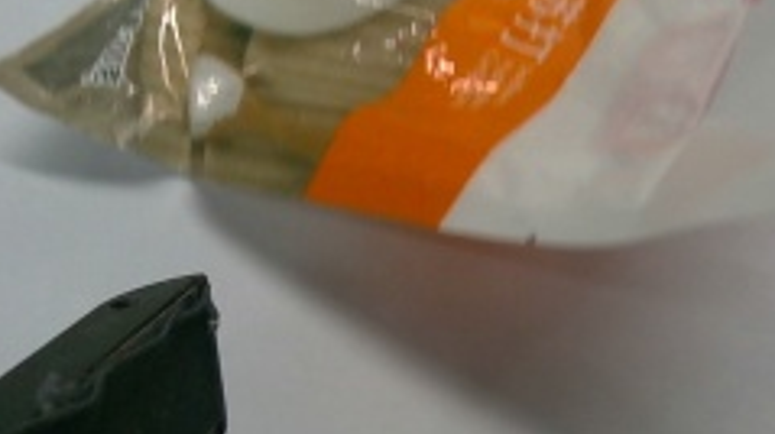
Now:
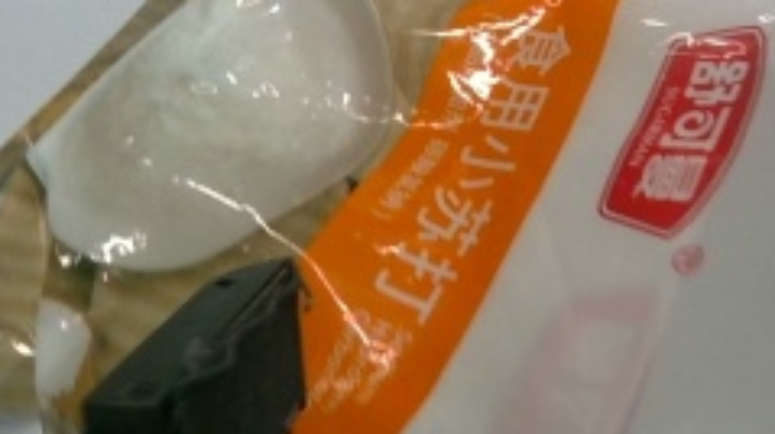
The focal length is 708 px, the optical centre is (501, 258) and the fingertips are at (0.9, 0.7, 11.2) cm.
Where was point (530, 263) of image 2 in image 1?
[626, 19]
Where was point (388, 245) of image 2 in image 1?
[506, 18]
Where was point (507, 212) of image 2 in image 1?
out of view
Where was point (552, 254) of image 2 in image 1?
[643, 12]
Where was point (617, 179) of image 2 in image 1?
out of view
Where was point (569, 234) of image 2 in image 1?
[655, 1]
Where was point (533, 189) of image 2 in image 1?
out of view
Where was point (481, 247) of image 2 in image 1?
[582, 18]
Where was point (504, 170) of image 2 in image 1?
out of view
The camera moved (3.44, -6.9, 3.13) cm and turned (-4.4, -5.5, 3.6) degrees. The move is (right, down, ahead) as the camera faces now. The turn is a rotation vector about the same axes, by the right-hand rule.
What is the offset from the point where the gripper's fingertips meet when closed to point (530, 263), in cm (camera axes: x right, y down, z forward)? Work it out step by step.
In image 1: (626, 19)
Lens distortion: small
With the camera's turn undone = (626, 19) rotated by (4.4, 5.5, -3.6) degrees = (684, -59)
Disparity in y = -59 − 263 = -322 px
Pixels from centre = -59 − 258 = -317 px
Depth = (focal length × move down − pixels from centre × move ahead) / disparity = (708 × (-6.9) − (-317) × 3.13) / (-322) = (-4885.2 − (-992.21)) / (-322) = -3892.99 / (-322) = 12.1 cm
Right of the camera = (x − centre x) × depth / focal length = (530 − 501) × 12.1 / 708 = 0.5 cm
Down from the camera = (y − centre y) × depth / focal length = (263 − 258) × 12.1 / 708 = 0.1 cm
From the fingertips = (right, down, depth) − fingertips = (0.5, 0.1, 12.1) − (0.9, 0.7, 11.2) = (-0.4, -0.6, 0.9) cm
Between the fingers? maybe
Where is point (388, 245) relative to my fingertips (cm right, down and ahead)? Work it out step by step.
In image 1: (506, 18)
Lens distortion: small
With the camera's turn undone = (506, 18) rotated by (4.4, 5.5, -3.6) degrees = (558, -48)
Disparity in y = -48 − 245 = -293 px
Pixels from centre = -48 − 258 = -306 px
Depth = (focal length × move down − pixels from centre × move ahead) / disparity = (708 × (-6.9) − (-306) × 3.13) / (-293) = (-4885.2 − (-957.78)) / (-293) = -3927.42 / (-293) = 13.4 cm
Right of the camera = (x − centre x) × depth / focal length = (388 − 501) × 13.4 / 708 = -2.1 cm
Down from the camera = (y − centre y) × depth / focal length = (245 − 258) × 13.4 / 708 = -0.2 cm
From the fingertips = (right, down, depth) − fingertips = (-2.1, -0.2, 13.4) − (0.9, 0.7, 11.2) = (-3.0, -0.9, 2.2) cm
Between the fingers? no
